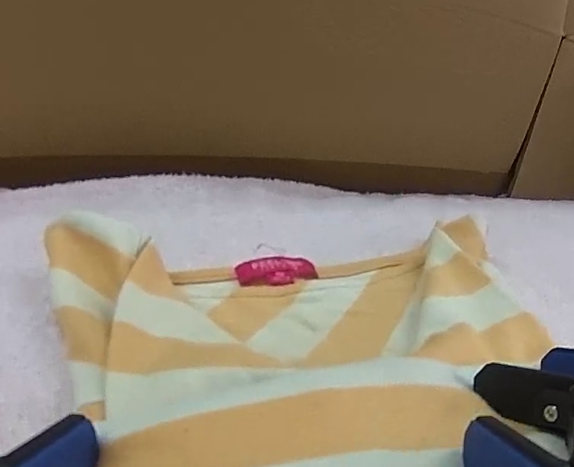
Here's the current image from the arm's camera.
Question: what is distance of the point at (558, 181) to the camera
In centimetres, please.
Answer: Around 55 cm

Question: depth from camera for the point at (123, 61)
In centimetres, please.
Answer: Around 35 cm

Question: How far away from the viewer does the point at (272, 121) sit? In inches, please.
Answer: Around 16 in

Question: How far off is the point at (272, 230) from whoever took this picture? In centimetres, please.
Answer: Around 34 cm

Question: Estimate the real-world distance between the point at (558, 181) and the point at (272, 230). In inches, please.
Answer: Around 14 in

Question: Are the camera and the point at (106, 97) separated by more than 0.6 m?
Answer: No

